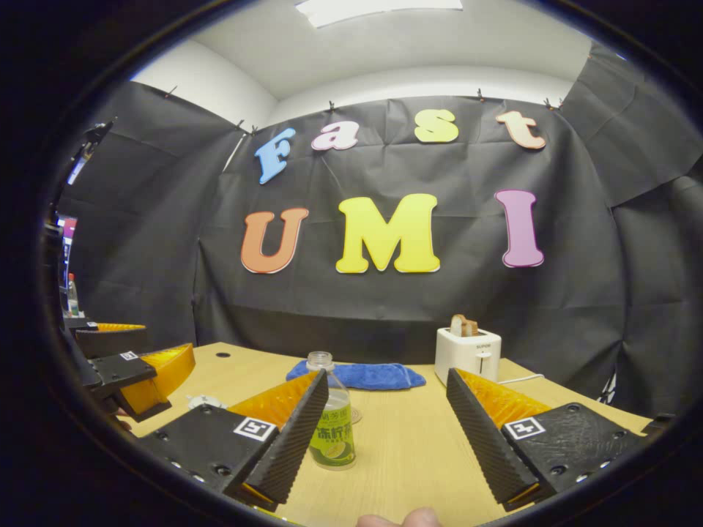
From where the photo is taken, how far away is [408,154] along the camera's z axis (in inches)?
34.48

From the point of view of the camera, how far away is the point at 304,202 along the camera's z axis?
970 mm

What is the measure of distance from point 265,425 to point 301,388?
5.1cm

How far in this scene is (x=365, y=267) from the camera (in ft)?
2.586

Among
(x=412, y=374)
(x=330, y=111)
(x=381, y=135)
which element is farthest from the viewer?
(x=330, y=111)

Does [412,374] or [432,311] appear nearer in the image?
[412,374]

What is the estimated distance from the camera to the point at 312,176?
3.292 feet

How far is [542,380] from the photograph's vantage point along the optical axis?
384mm

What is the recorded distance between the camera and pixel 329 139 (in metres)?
1.057

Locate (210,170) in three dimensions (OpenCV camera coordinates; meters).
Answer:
(-0.916, -0.656, 1.168)

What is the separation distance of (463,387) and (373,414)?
39.9 centimetres

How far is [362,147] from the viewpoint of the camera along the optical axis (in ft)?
3.167

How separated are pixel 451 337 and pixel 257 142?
5.338 feet

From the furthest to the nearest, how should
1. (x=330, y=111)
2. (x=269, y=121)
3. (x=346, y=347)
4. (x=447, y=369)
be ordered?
(x=269, y=121) > (x=330, y=111) > (x=346, y=347) > (x=447, y=369)

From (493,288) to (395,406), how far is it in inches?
19.35

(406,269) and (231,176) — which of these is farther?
(231,176)

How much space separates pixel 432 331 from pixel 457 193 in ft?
1.822

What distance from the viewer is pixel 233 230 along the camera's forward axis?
105.4 centimetres

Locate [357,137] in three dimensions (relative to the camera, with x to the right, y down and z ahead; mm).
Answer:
(5, -699, 1002)

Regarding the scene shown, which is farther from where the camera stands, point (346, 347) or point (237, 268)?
point (237, 268)

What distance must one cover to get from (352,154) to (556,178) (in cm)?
88.7

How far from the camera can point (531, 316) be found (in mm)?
565

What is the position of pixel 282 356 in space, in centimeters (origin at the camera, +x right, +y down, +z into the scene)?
(-27.4, 39.0, 80.0)
